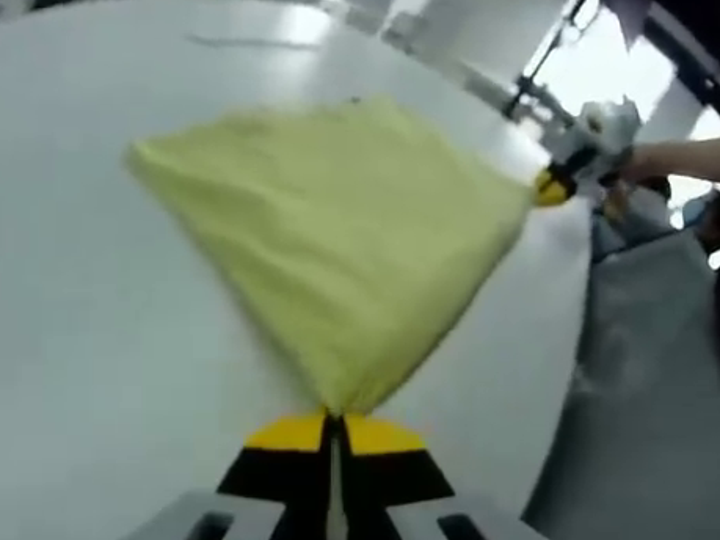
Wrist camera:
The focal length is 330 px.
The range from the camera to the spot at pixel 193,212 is 159 mm.
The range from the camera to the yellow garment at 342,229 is 191 mm.
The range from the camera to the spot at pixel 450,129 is 462 mm.
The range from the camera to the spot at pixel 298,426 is 100 mm.
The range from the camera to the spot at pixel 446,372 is 169 mm.
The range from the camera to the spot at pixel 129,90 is 219 mm.
